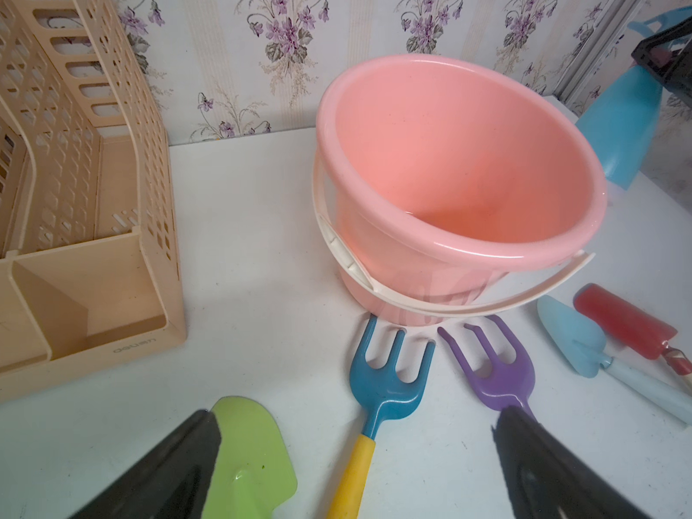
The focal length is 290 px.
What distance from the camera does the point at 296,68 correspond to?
17.53 inches

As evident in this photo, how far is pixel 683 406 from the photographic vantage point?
0.280 metres

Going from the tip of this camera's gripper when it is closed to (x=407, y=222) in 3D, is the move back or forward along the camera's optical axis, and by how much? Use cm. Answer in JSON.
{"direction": "forward", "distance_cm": 6.5}

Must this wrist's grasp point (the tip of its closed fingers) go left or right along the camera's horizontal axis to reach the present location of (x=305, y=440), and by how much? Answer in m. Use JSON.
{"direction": "left", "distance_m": 0.040}

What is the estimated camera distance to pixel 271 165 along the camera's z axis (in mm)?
433

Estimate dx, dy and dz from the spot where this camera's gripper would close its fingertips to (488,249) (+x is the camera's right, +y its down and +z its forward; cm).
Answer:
(7.5, -5.5, 6.2)

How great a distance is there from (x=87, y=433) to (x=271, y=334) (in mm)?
160

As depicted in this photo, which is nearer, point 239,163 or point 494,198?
point 494,198

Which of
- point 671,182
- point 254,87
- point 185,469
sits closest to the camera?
point 185,469

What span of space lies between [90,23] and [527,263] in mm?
378

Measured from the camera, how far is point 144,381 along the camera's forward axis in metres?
0.275

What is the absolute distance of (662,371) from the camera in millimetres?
328

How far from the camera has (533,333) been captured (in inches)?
13.24

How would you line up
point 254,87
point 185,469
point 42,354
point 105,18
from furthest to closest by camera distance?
point 254,87
point 105,18
point 42,354
point 185,469

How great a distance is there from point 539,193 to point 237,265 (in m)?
0.316

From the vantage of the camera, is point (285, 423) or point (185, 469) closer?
point (185, 469)

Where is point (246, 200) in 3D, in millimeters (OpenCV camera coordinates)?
(-131, -74, 395)

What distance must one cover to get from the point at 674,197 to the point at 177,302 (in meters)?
0.895

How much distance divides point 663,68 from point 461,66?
0.652 feet

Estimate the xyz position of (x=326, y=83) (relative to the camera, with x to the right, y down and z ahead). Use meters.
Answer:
(-0.031, -0.270, 0.476)

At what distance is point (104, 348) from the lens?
24.4cm

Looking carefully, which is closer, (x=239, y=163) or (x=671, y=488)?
(x=671, y=488)

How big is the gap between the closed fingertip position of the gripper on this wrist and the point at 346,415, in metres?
0.199

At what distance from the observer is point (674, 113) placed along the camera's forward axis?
53.7 cm

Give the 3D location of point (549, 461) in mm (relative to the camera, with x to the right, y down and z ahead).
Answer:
(50, 46, 70)

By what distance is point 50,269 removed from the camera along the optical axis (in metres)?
0.240

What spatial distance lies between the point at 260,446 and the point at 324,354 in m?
0.091
